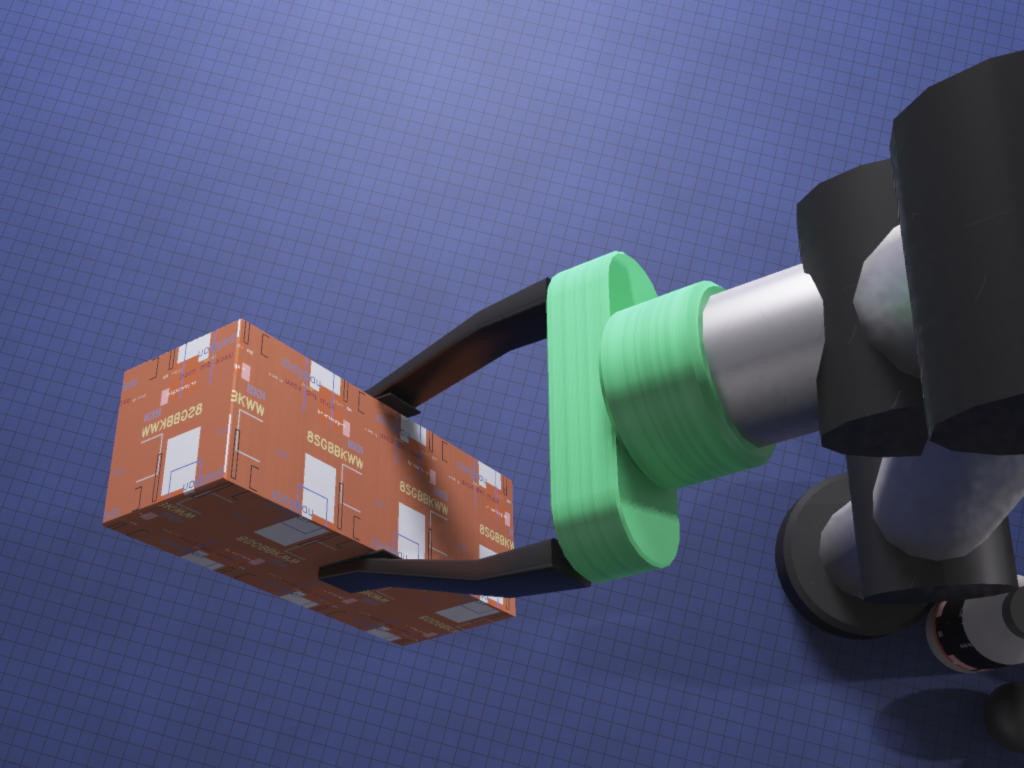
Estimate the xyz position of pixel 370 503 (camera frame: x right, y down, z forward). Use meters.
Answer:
(-0.061, 0.051, 0.564)

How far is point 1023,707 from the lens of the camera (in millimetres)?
786

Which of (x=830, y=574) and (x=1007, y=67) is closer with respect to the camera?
(x=1007, y=67)

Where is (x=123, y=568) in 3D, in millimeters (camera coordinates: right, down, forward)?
(-251, 119, 849)

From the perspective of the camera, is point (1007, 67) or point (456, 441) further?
point (456, 441)

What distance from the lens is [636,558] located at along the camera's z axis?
0.48 meters

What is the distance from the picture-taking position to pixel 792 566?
0.82 m

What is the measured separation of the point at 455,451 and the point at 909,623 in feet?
1.13

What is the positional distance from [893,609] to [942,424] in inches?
20.10

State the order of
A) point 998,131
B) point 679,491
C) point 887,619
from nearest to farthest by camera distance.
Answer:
point 998,131 → point 887,619 → point 679,491

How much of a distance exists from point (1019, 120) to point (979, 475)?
7.10 inches

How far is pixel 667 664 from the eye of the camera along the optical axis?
833 millimetres

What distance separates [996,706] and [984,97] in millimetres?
569

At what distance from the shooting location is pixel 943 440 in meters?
0.35

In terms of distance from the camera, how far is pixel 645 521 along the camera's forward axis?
0.49 meters

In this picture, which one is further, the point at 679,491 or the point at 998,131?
the point at 679,491

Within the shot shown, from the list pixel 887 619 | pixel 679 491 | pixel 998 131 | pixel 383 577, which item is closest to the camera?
pixel 998 131

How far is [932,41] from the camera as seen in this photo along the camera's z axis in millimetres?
960

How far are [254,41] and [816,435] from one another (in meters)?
0.49

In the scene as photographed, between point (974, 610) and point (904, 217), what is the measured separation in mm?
471

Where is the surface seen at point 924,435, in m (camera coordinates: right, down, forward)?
(0.143, 0.018, 0.454)

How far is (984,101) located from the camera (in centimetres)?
32.5

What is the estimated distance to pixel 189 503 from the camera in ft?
1.68
